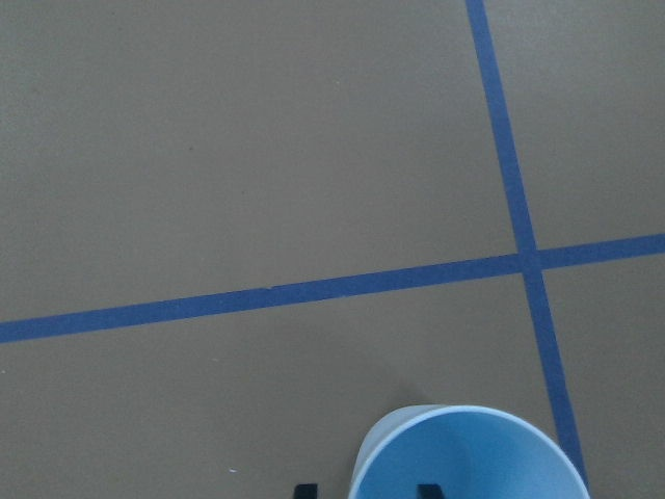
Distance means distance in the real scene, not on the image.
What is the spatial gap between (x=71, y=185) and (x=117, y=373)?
99 mm

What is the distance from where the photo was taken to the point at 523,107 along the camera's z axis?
0.258 meters

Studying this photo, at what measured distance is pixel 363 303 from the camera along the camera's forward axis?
23.9 cm

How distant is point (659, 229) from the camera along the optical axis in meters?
0.247

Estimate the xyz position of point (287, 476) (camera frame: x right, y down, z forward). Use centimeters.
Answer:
(-2.1, 10.5, 22.5)

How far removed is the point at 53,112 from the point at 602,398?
1.028 ft

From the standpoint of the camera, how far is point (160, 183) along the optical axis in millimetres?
248

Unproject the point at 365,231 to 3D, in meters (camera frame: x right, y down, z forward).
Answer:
(0.017, -0.010, 0.245)

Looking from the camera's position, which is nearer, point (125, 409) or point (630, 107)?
point (125, 409)

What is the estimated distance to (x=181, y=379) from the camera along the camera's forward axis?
23.2 centimetres

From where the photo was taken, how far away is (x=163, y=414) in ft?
0.751

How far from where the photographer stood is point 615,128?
25.7 cm

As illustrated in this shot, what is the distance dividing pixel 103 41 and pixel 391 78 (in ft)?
0.516

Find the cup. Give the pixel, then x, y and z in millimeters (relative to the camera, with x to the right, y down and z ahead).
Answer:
(468, 457), at (62, 95, 222)

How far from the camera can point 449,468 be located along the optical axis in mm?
223

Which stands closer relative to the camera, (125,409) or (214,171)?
(125,409)

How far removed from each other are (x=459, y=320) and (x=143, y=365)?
155 millimetres
